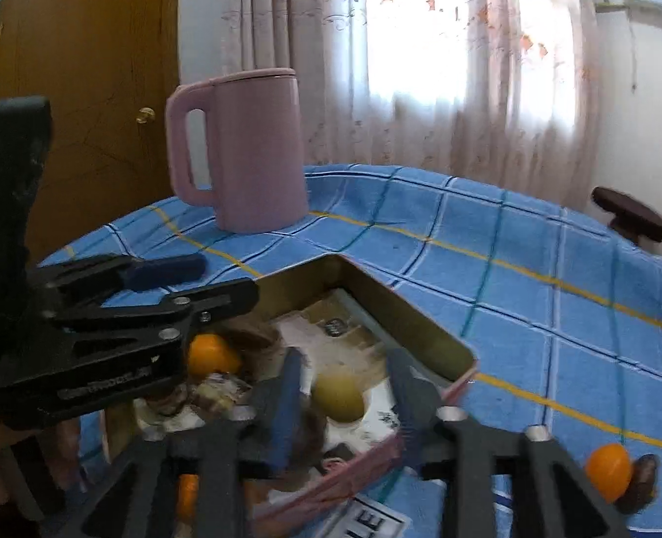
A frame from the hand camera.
The yellow-green fruit at (339, 398) from point (234, 325), distance? In m, please. Leave out the unit.
0.108
Please compare point (234, 325) and the yellow-green fruit at (339, 398) and say which is nearer to the camera.
yellow-green fruit at (339, 398)
what is distance of point (383, 83) to the camera
In m, please. Leave out the unit.
0.938
